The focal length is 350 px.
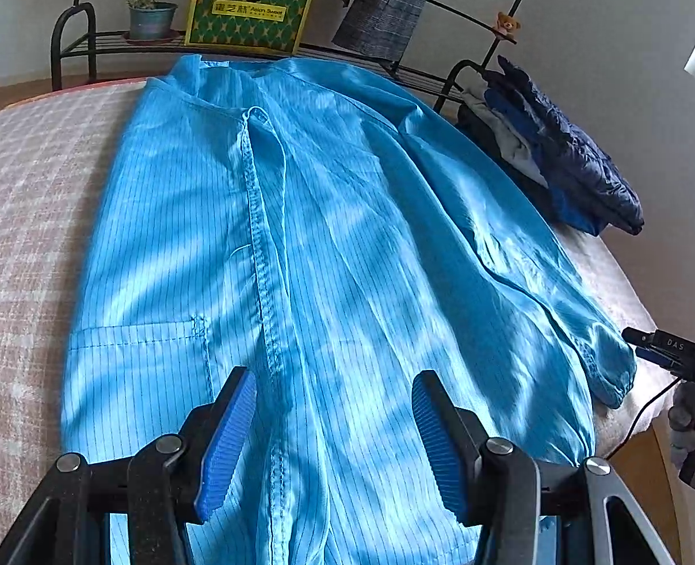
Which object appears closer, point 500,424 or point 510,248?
point 500,424

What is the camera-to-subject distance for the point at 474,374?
0.882 feet

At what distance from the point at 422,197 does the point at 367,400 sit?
23.2 cm

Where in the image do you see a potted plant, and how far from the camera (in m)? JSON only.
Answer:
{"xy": [152, 18], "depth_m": 0.696}

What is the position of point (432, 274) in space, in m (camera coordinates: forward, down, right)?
(0.321, -0.008, 0.078)

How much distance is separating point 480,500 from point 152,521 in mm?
65

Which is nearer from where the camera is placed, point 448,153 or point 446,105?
point 448,153

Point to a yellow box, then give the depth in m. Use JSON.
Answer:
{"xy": [249, 7], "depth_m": 0.731}

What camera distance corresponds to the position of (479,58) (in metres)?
1.215

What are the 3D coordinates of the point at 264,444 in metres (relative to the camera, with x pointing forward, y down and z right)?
(0.181, 0.091, -0.046)

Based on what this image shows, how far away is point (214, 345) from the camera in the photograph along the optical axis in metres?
0.213

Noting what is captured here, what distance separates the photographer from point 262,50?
0.852m

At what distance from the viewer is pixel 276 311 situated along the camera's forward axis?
237 mm

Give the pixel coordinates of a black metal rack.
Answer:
[71, 33]

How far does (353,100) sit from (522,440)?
513 mm

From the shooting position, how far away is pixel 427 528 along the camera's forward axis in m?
0.179

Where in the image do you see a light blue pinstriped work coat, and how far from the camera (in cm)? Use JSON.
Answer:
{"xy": [307, 245], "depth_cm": 29.7}

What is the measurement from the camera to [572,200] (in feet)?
1.559

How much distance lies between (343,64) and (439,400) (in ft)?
1.939

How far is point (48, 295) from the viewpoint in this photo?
20.2cm

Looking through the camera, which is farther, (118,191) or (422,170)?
(422,170)
